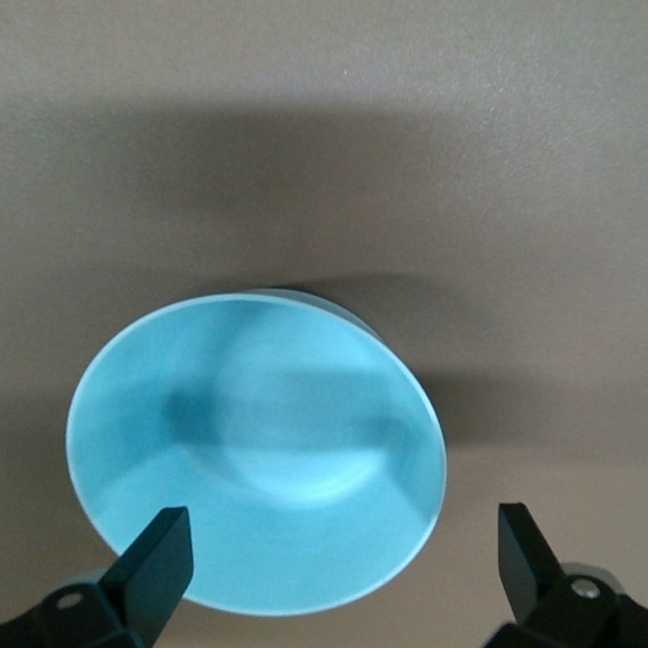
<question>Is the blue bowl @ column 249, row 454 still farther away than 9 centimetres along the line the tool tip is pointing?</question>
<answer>no</answer>
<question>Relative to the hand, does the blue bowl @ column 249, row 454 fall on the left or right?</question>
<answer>left</answer>
